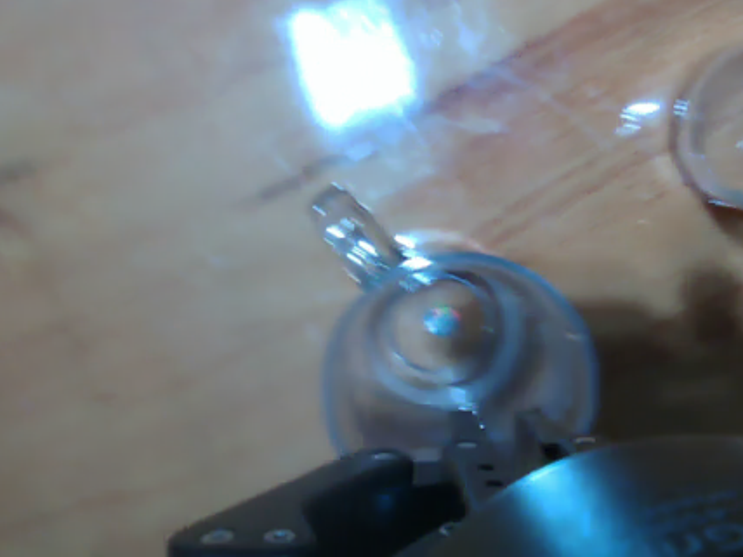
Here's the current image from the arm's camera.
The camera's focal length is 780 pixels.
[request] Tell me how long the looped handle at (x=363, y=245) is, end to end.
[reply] Approx. 2.0 inches.
